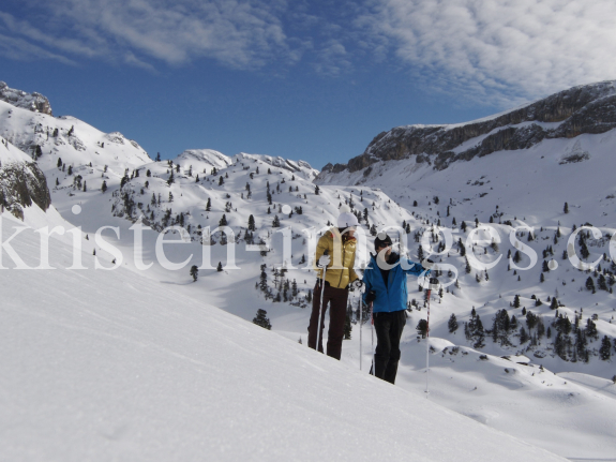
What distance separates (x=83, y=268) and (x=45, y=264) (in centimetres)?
68

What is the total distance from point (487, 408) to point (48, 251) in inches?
1457

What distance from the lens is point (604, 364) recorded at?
72304mm

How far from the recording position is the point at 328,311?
10021 millimetres

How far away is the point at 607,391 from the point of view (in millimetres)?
45936

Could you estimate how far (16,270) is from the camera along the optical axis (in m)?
3.23

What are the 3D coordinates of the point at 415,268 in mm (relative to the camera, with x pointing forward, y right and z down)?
(7743, 1819, 636)

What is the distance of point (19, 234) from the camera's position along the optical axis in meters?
4.64

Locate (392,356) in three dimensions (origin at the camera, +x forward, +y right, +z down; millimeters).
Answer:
(7605, 1423, 2059)

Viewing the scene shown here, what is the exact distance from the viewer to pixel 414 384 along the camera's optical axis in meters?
43.3

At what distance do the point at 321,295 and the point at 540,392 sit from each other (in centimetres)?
3911

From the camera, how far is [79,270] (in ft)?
14.5

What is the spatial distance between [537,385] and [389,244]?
1691 inches

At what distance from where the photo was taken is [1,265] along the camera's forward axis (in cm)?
319

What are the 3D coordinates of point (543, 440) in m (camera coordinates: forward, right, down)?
(28.92, 15.37, 13.57)

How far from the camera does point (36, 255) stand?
4.11 m
